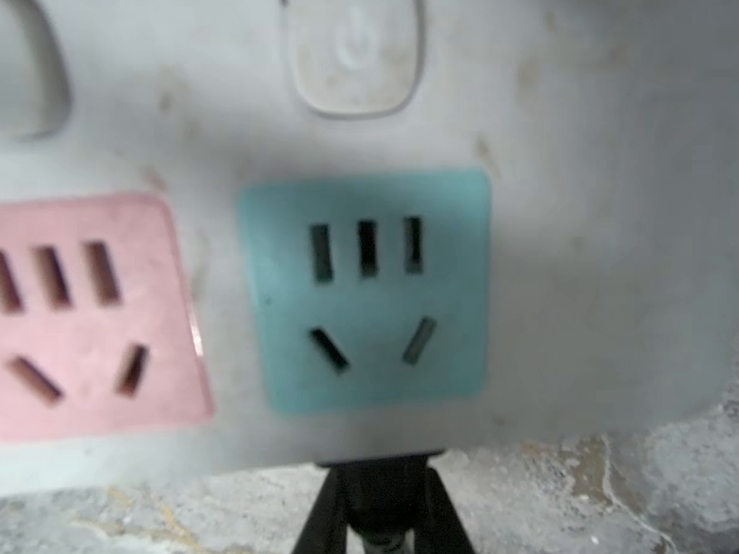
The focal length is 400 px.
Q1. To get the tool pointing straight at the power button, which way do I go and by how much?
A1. Left: 0.005 m, up: 0.089 m

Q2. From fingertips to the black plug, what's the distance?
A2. 0.019 m

